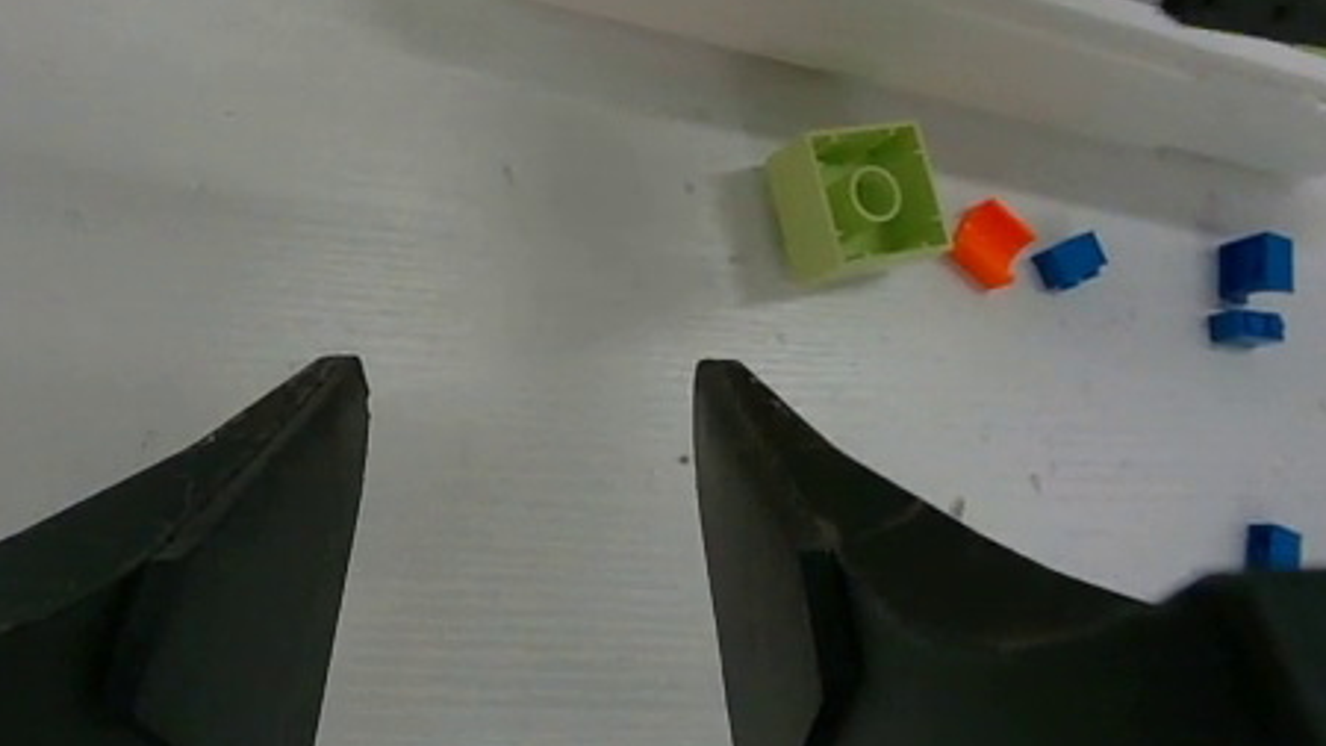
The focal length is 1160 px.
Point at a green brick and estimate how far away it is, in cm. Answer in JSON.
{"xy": [856, 190], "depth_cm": 26.7}
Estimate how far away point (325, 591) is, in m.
0.129
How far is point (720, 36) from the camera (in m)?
0.270
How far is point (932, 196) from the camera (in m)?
0.263
